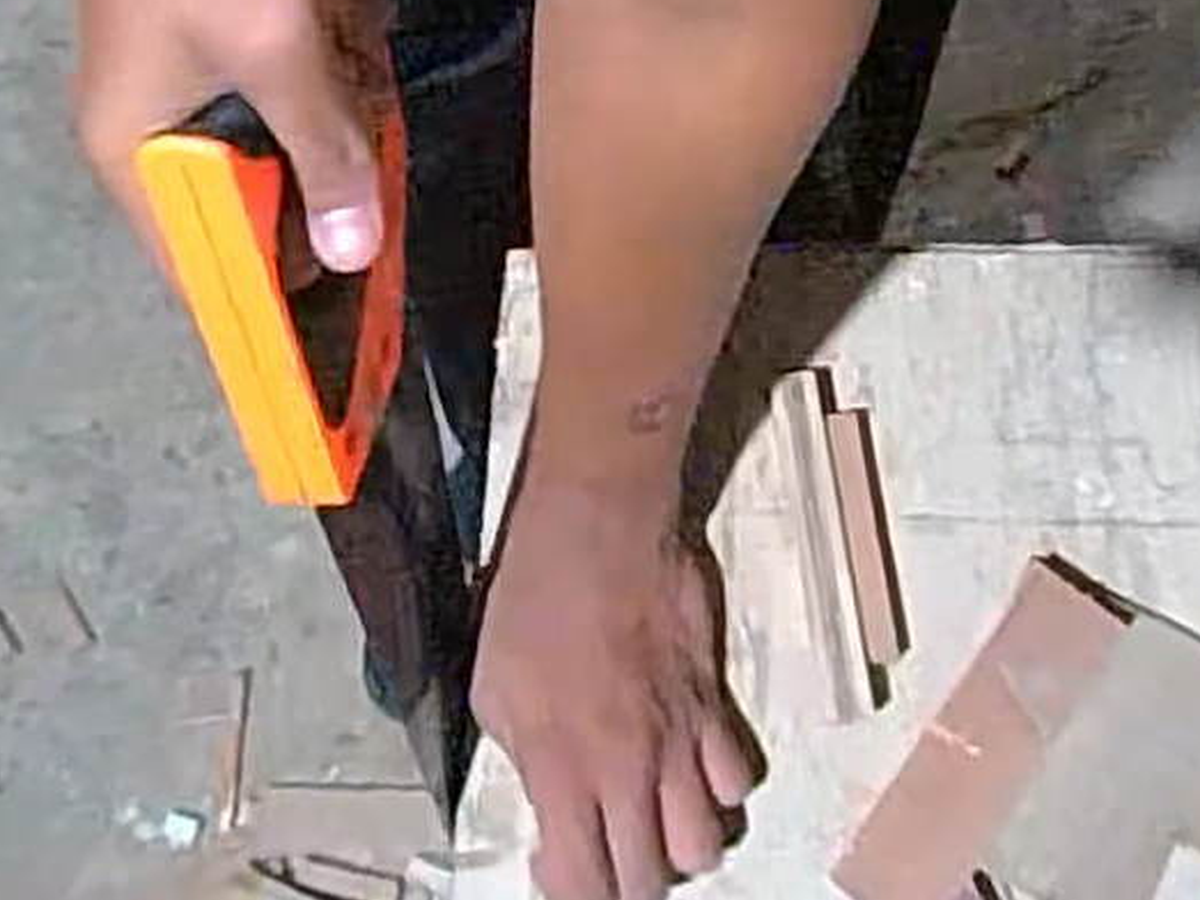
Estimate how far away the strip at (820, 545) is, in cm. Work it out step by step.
Endpoints: (795, 372), (851, 722)
Real size ~ 13.6 cm
Size in pixels = sqrt((851 - 795)**2 + (722 - 372)**2) = 354 px
Focal length ~ 1440 px
Depth = focal length * real size / size in pixels = 1440 * 13.6 / 354 = 55.3 cm
